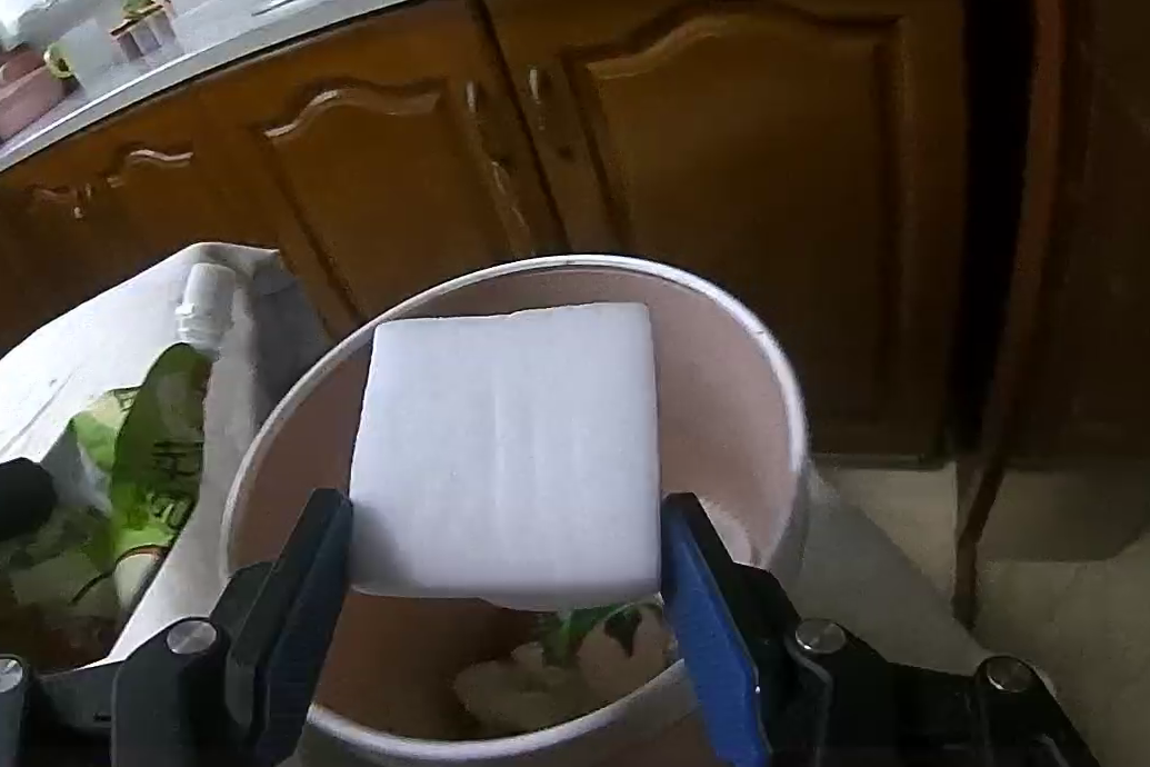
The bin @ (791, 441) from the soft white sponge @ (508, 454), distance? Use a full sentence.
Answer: The bin @ (791, 441) and the soft white sponge @ (508, 454) sit about 10.4 cm from each other.
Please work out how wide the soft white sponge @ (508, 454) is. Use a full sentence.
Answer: The soft white sponge @ (508, 454) is roughly 5.6 cm across.
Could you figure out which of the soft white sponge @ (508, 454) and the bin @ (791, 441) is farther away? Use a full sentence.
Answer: Between the soft white sponge @ (508, 454) and the bin @ (791, 441), the greater distance from the camera belongs to the bin.
